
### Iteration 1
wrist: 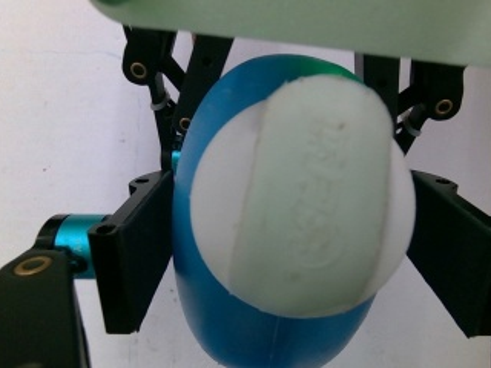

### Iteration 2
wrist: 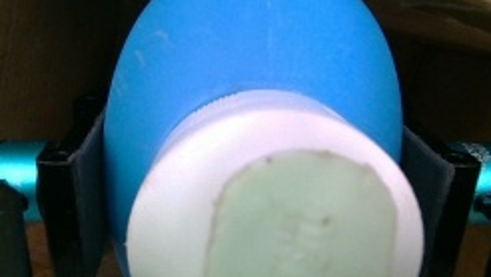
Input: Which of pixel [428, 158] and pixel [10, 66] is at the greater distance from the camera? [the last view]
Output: Pixel [10, 66].
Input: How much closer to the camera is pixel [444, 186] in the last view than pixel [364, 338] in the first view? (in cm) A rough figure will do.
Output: 19 cm.
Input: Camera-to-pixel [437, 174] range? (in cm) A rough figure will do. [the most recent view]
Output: 8 cm.
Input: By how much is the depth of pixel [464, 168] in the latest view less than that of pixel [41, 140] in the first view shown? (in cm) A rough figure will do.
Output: 21 cm.
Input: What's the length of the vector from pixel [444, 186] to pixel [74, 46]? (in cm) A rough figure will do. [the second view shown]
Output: 14 cm.
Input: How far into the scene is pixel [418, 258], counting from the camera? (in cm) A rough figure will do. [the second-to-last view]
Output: 10 cm.
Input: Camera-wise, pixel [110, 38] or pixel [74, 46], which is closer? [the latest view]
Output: Pixel [74, 46].
